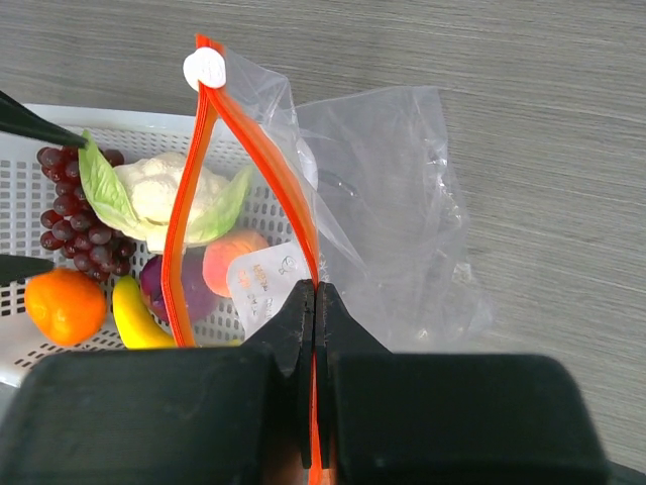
Query: From where this photo was taken, how far away is pixel (284, 28)?
Result: Pixel (284, 28) has a depth from the camera of 37.7 centimeters.
Query: Where along the depth axis is pixel (49, 292), counting from the camera?
Result: Along the camera's viewing axis, pixel (49, 292) is 39.2 centimeters out.
Query: Which has the larger distance to the camera, pixel (511, 144) or pixel (98, 81)?
Result: In this photo, of pixel (511, 144) and pixel (98, 81), the more distant one is pixel (98, 81).
Query: Taking depth into account, what's the distance between pixel (511, 144) and pixel (277, 29)?
Result: The segment joining pixel (511, 144) and pixel (277, 29) has a length of 24.3 centimeters.
Query: How much distance separates the camera from pixel (499, 304)?
Result: Pixel (499, 304) lies at roughly 35.5 centimeters from the camera.
